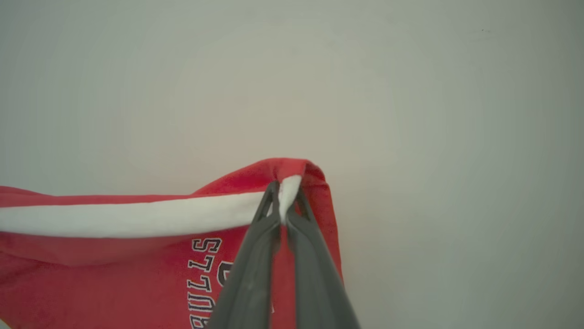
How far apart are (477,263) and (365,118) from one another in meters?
0.146

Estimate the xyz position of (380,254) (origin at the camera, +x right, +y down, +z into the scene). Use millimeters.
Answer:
(73, 72, 180)

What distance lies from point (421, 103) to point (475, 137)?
4.6 centimetres

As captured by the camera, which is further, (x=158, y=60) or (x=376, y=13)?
(x=158, y=60)

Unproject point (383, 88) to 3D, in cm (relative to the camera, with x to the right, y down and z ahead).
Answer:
(7.1, -5.7, 16.9)

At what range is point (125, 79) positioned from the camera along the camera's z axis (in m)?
0.213

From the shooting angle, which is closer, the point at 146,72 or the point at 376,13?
the point at 376,13

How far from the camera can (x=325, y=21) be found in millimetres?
173

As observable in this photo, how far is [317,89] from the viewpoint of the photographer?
0.179 metres

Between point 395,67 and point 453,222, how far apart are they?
0.134 meters

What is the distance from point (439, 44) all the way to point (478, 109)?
55mm

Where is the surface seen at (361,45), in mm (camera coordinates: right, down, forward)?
(55, -91, 169)

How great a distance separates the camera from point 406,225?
7.30 inches

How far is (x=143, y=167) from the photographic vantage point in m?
0.218

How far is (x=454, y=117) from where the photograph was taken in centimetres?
16.2

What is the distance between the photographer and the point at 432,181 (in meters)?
0.181

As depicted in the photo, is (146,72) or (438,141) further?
(146,72)

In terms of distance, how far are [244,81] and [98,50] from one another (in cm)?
16.1

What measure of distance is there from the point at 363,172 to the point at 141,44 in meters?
0.236

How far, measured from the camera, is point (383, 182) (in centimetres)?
19.0

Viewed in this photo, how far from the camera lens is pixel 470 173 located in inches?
6.68
